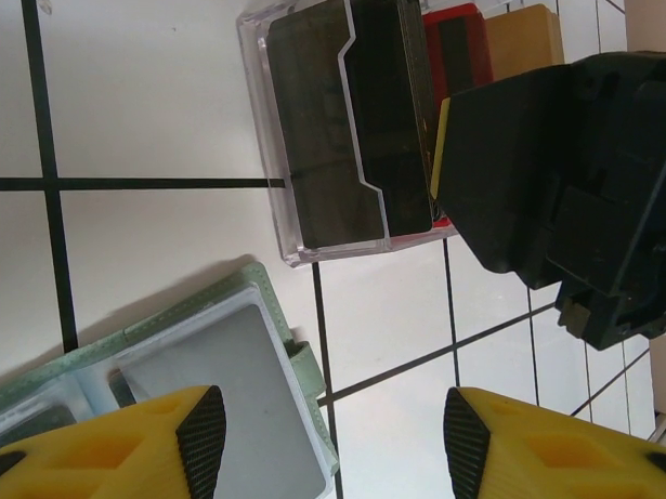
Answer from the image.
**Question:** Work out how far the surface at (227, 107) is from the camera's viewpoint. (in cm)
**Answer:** Around 17.1 centimetres

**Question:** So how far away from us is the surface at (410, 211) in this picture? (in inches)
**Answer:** Around 6.4 inches

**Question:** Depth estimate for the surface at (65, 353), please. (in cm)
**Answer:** Around 13.2 centimetres

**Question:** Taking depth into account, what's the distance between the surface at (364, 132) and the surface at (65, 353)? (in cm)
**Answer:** Around 12.7 centimetres

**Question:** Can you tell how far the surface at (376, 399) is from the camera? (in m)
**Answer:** Around 0.218 metres

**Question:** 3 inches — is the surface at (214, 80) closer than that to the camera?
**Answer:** No

